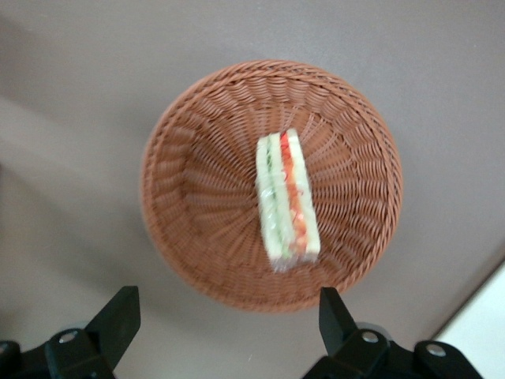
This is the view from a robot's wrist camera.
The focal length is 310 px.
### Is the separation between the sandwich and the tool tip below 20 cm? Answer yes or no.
Yes

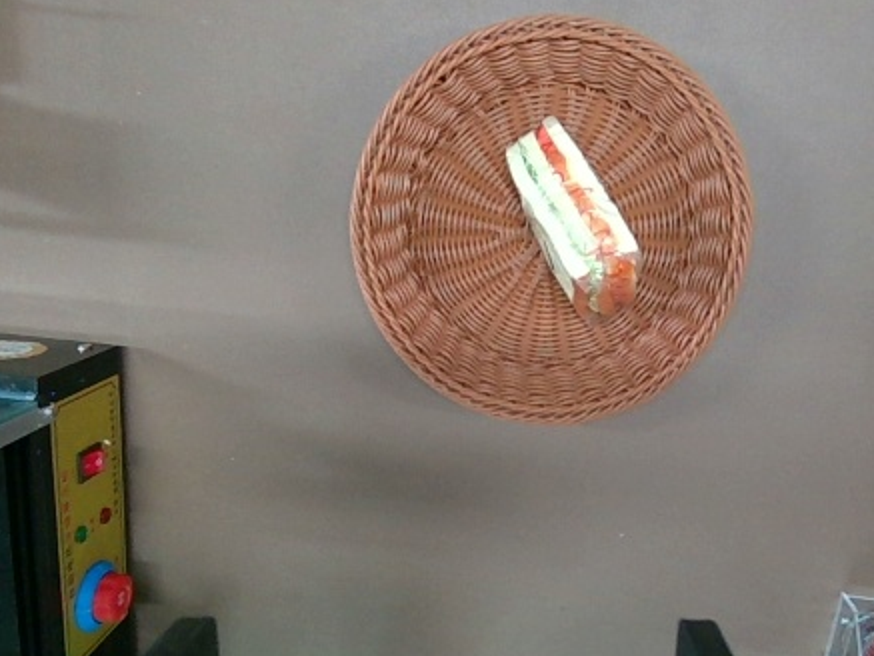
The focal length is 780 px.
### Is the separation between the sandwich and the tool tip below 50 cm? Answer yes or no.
Yes

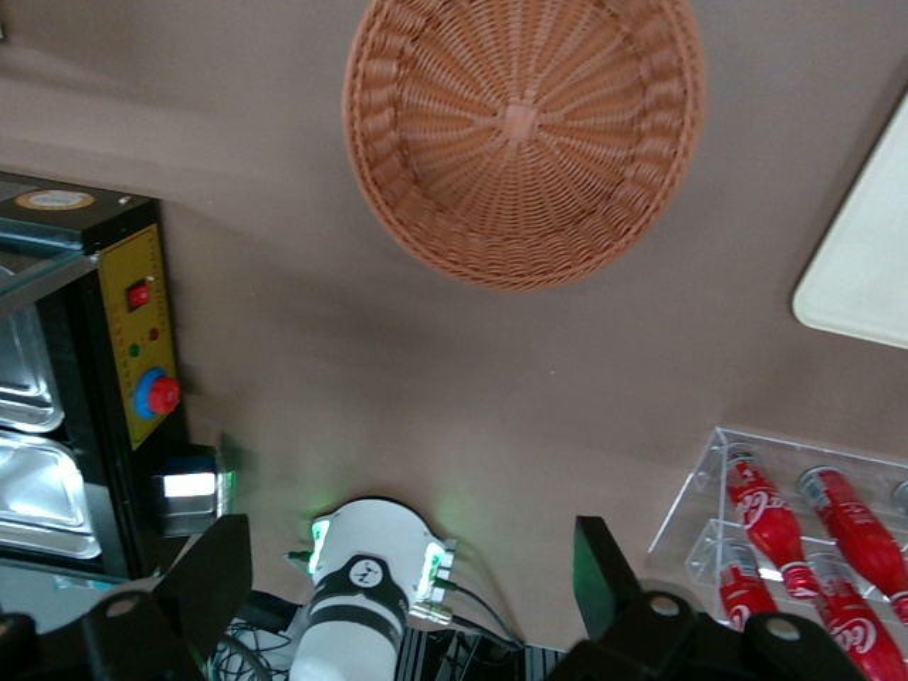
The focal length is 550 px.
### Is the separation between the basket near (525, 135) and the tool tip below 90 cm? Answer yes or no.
Yes

